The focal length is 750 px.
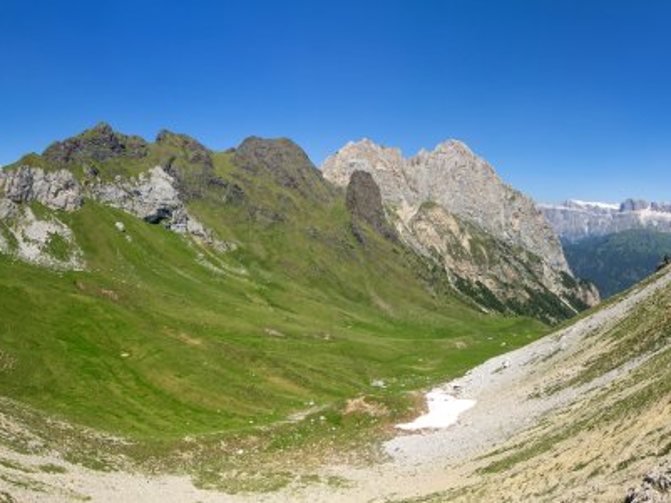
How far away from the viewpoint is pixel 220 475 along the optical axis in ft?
224

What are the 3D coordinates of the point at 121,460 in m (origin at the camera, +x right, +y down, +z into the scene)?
(-20.14, 19.48, 69.23)

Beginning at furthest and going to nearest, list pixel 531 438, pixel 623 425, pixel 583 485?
pixel 531 438
pixel 623 425
pixel 583 485

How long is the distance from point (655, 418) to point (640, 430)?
1.92m

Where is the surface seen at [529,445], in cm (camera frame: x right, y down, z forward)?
(1579, 1598, 6296)

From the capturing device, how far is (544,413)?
78801 millimetres

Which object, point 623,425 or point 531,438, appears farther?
point 531,438

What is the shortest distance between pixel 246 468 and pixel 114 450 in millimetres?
13205

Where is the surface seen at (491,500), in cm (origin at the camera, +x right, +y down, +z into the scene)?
(961, 1562, 4777)

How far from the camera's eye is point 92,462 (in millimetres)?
66133

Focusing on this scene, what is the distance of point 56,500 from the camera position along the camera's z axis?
51633 mm

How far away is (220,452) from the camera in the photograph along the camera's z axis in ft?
252

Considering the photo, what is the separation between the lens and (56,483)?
55.8 m

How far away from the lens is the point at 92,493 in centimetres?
5641

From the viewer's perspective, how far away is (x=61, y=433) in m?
73.8

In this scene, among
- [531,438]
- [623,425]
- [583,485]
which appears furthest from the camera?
[531,438]

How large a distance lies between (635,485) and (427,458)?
38.0 meters

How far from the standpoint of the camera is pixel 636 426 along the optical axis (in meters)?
49.9

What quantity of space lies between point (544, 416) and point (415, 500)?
25.1m

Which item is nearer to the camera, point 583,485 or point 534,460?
point 583,485

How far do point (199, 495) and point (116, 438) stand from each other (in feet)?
67.5

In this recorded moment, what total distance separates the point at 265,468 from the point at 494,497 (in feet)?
94.2
